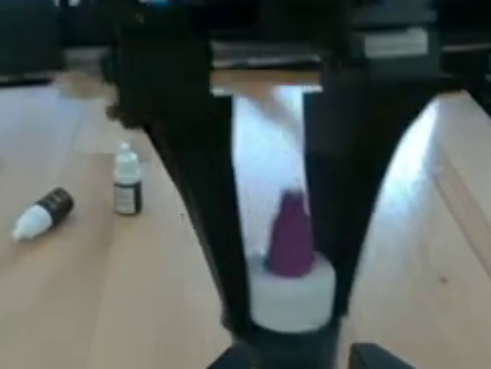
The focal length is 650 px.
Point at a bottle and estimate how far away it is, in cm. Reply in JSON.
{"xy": [44, 214], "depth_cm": 41.2}
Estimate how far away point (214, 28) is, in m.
0.167
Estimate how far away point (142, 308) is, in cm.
36.3
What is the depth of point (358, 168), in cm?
19.6
